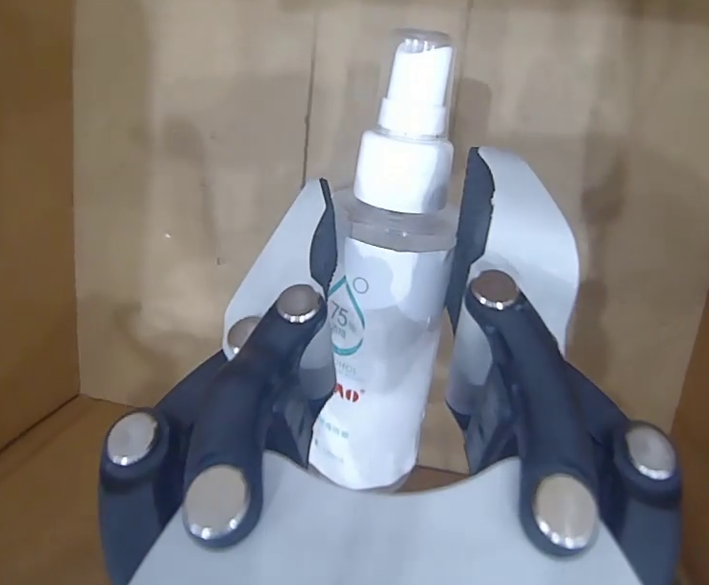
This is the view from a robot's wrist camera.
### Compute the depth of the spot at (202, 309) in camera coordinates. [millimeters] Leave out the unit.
234

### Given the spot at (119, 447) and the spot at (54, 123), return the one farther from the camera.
spot at (54, 123)

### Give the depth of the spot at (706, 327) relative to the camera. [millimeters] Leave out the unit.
170

